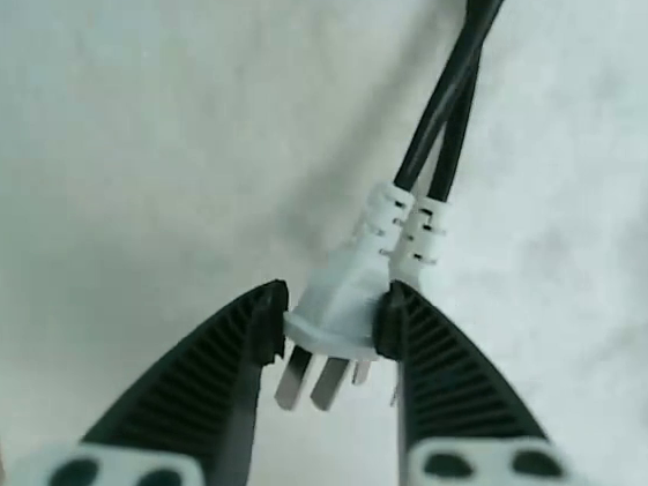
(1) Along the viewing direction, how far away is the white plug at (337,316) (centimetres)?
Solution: about 12 centimetres
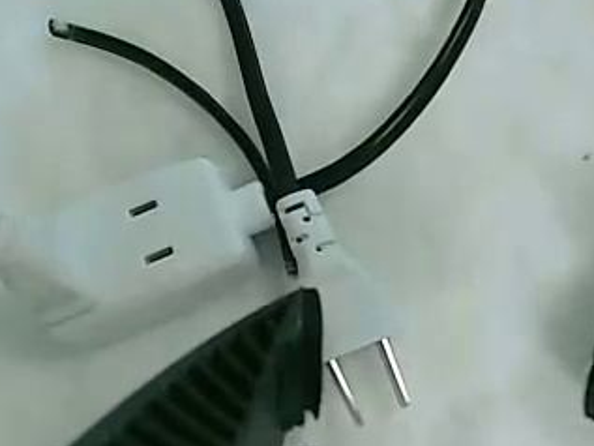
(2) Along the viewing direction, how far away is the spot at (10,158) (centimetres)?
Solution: about 23 centimetres
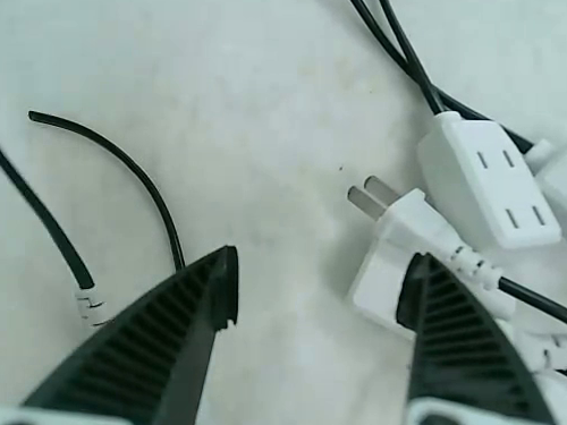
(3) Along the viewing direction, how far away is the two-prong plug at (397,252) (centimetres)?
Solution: about 17 centimetres
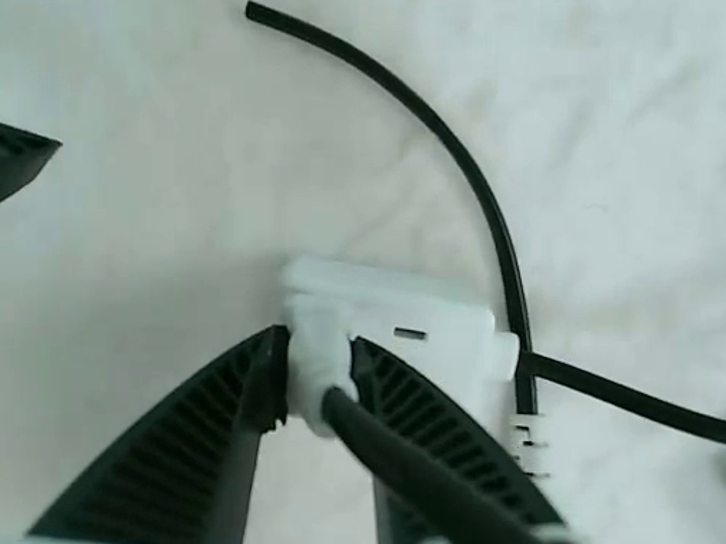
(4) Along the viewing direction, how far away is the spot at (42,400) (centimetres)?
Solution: about 15 centimetres
